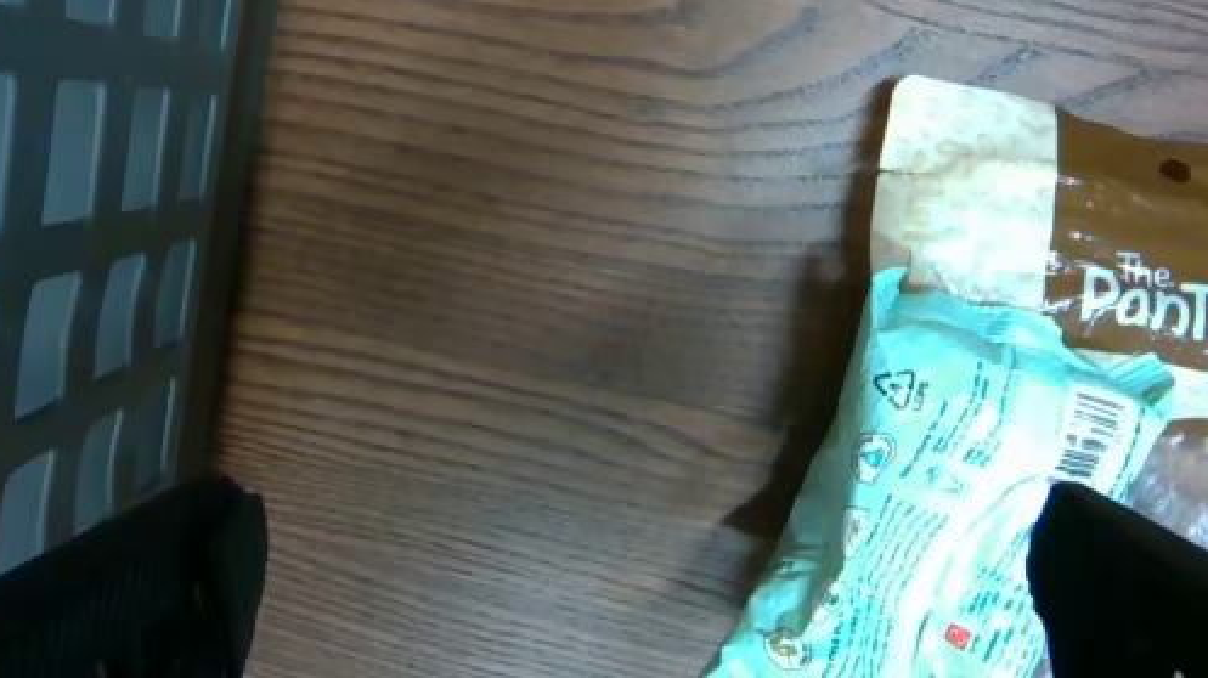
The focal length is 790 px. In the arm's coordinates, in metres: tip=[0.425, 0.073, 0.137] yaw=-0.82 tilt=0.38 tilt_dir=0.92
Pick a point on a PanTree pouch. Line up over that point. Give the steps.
PanTree pouch: at (1201, 253)
Spot straight below the gripper: (658, 314)
Offset right in the image ≈ 0.136 m
Offset up in the image ≈ 0.023 m
Image right, in the arm's axes = (cos(yaw), sin(yaw)) = (cos(-0.82), sin(-0.82)) = (0.682, -0.731)
Image up, in the arm's axes = (-sin(yaw), cos(yaw)) = (0.731, 0.682)
Move = offset right * image right + offset up * image up = 0.136 * (0.682, -0.731) + 0.023 * (0.731, 0.682) = (0.110, -0.084) m
New position = tip + move = (0.425, 0.073) + (0.110, -0.084) = (0.535, -0.011) m
Length of the move = sqrt(0.110^2 + (-0.084)^2) = 0.138 m
Lined up to begin with (within 0.02 m)? 0.138 >= 0.02, so no
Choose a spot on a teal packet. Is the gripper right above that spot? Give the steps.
Teal packet: at (980, 419)
Spot straight below the gripper: (658, 314)
Offset right in the image ≈ 0.075 m
Offset up in the image ≈ -0.013 m
Image right, in the arm's axes = (cos(yaw), sin(yaw)) = (cos(-0.82), sin(-0.82)) = (0.682, -0.731)
Image up, in the arm's axes = (-sin(yaw), cos(yaw)) = (0.731, 0.682)
Move = offset right * image right + offset up * image up = 0.075 * (0.682, -0.731) + (-0.013) * (0.731, 0.682) = (0.042, -0.064) m
New position = tip + move = (0.425, 0.073) + (0.042, -0.064) = (0.467, 0.009) m
Length of the move = sqrt(0.042^2 + (-0.064)^2) = 0.077 m
Lined up (within 0.02 m)? 0.077 >= 0.02, so no
